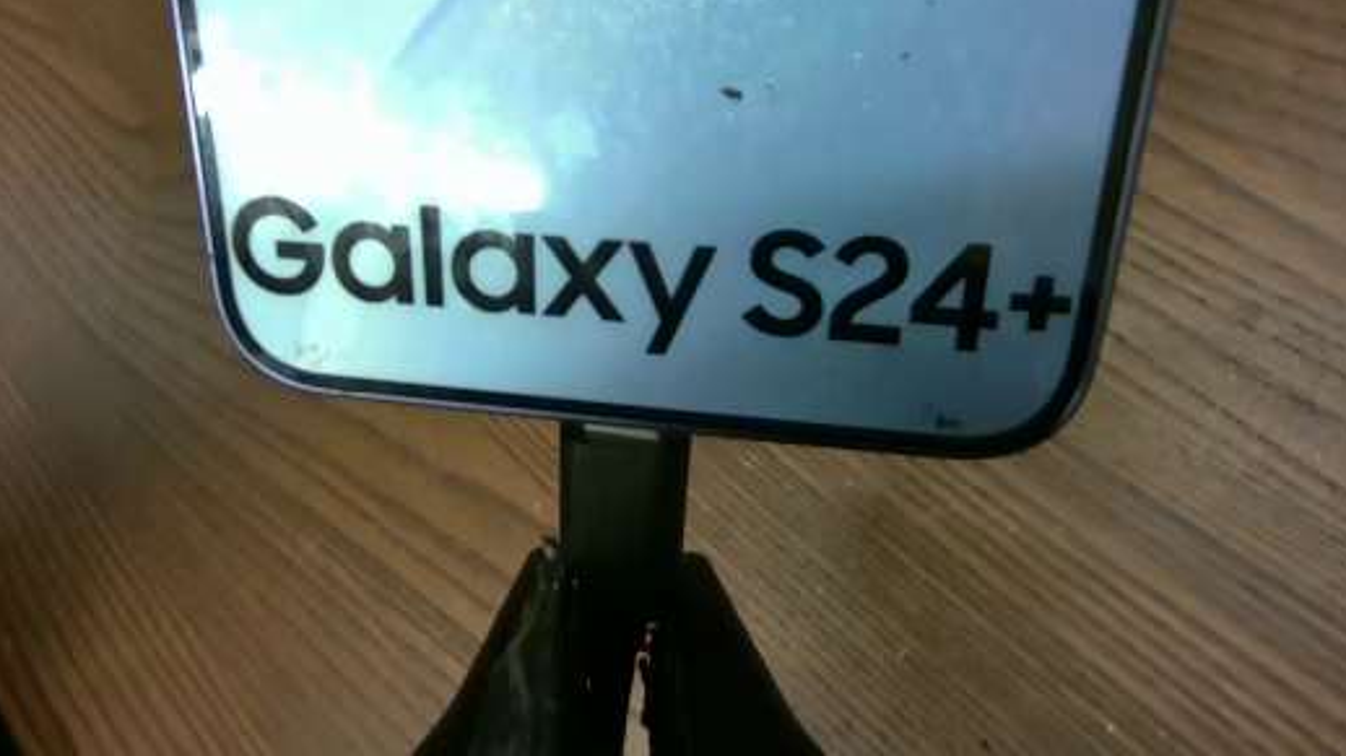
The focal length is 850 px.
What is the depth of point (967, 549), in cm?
19.0
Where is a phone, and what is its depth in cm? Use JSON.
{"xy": [669, 92], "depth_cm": 6.4}
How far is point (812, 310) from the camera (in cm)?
6.8
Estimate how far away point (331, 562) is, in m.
0.261
